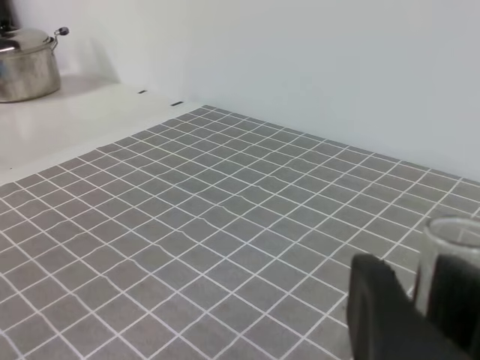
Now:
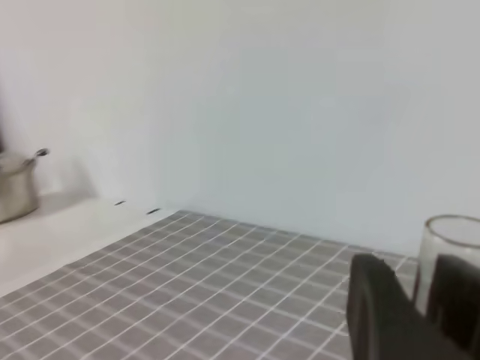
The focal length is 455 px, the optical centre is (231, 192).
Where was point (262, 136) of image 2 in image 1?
[303, 36]
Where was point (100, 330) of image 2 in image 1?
[142, 209]
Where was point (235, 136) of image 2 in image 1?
[273, 33]
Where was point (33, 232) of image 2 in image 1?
[59, 113]
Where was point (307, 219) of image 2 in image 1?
[335, 125]
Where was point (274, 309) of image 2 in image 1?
[304, 205]
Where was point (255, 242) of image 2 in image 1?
[282, 143]
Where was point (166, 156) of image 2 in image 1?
[196, 47]
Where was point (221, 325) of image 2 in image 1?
[255, 214]
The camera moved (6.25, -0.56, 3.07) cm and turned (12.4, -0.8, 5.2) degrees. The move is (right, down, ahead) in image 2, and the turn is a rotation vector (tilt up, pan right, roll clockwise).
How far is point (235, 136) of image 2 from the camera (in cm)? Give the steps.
Match in image 1: (273, 33)
Lens distortion: small
Without the rotation = (273, 33) rotated by (-12.4, 0.8, -5.2) degrees = (268, 134)
Disparity in x = 268 - 235 = 33 px
Pixels from centre = 268 - 231 = 37 px
Depth = (focal length × move right - pixels from centre × move ahead) / disparity = (455 × 6.25 - 37 × 3.07) / 33 = (2843.75 - 113.59) / 33 = 2730.16 / 33 = 82.7 cm
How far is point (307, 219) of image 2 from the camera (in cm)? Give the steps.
Match in image 1: (335, 125)
Lens distortion: small
Without the rotation = (335, 125) rotated by (-12.4, 0.8, -5.2) degrees = (339, 214)
Disparity in x = 339 - 307 = 32 px
Pixels from centre = 339 - 231 = 108 px
Depth = (focal length × move right - pixels from centre × move ahead) / disparity = (455 × 6.25 - 108 × 3.07) / 32 = (2843.75 - 331.56) / 32 = 2512.19 / 32 = 78.5 cm
